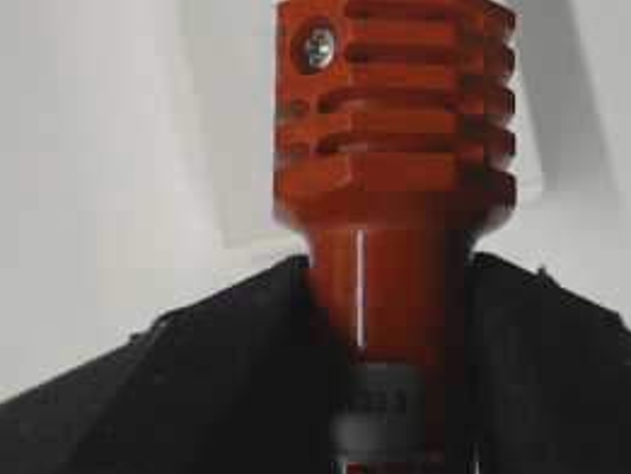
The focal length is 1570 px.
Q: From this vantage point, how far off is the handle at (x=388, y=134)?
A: 0.146 metres
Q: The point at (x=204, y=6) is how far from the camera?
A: 0.274 metres
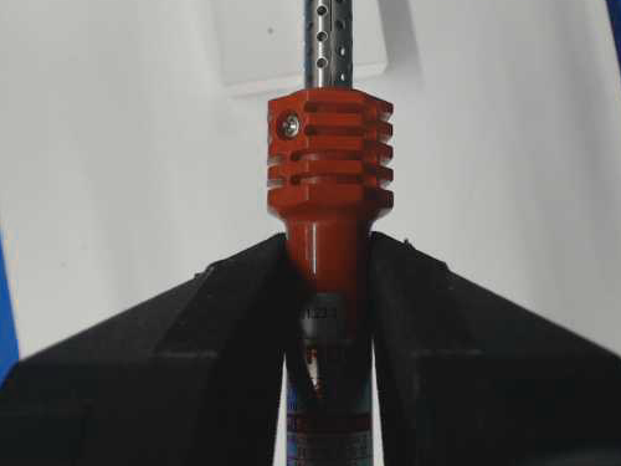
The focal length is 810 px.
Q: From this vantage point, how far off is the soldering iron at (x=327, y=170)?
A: 0.145 metres
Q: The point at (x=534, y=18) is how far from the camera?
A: 0.284 metres
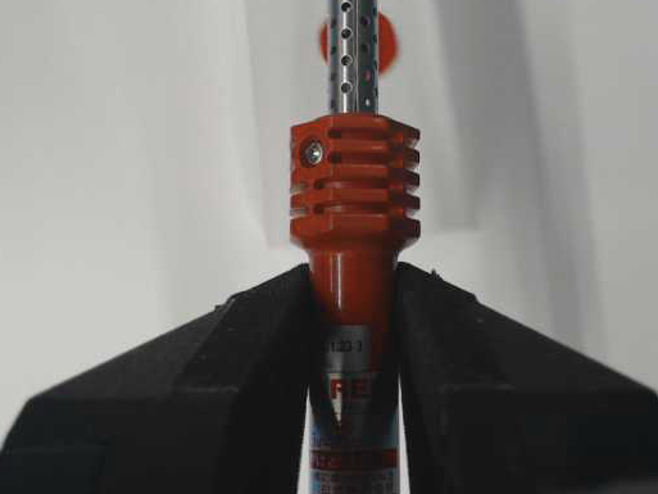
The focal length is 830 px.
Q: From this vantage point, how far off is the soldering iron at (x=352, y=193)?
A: 0.145 metres
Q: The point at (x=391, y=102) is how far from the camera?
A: 0.211 metres
